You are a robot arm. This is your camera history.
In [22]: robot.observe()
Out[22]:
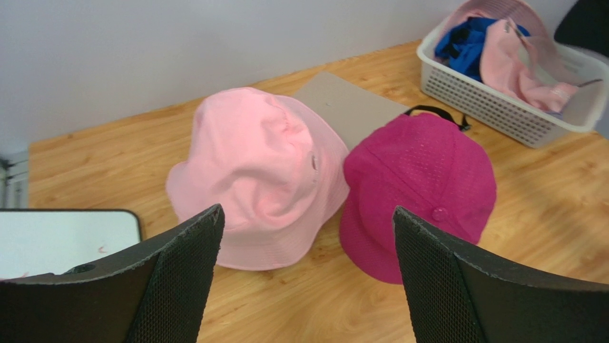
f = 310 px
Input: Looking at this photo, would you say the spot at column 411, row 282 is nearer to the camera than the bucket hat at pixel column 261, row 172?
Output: yes
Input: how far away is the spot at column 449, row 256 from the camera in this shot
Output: 0.090 meters
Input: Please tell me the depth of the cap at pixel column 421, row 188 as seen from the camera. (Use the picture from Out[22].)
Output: 0.307 meters
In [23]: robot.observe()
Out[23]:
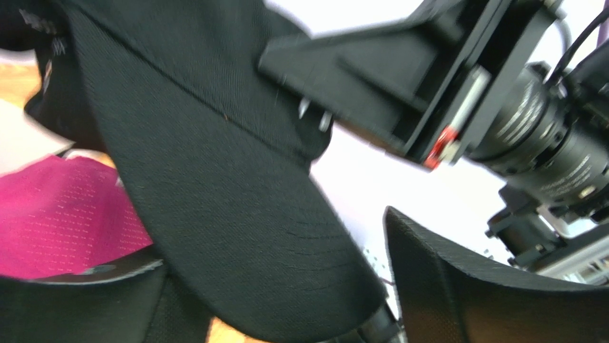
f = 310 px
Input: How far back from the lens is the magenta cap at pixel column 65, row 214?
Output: 0.206 meters
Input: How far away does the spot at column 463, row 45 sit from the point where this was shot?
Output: 0.138 meters
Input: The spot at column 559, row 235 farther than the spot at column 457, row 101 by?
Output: 0.265 meters
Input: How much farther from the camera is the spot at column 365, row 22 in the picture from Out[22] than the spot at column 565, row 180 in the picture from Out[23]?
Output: 0.546 meters
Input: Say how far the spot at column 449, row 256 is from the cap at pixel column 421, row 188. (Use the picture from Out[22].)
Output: 0.228 meters
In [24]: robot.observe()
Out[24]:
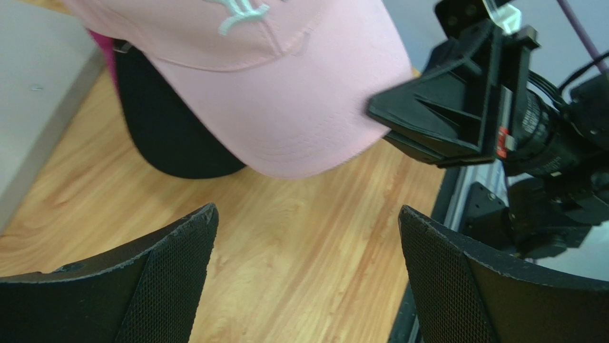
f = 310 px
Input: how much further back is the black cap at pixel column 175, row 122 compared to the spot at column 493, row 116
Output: 0.077 meters
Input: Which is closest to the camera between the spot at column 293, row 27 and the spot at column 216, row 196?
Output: the spot at column 293, row 27
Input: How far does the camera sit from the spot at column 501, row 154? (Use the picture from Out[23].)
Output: 0.171 meters
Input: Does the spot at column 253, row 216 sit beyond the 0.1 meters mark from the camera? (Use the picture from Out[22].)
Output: yes
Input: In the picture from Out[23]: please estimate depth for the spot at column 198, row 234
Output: 0.095 meters
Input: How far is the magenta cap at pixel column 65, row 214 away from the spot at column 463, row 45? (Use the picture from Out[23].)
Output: 0.258 meters
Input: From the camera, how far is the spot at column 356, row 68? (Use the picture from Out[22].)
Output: 0.767 meters
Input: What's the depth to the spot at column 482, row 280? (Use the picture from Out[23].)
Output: 0.066 meters
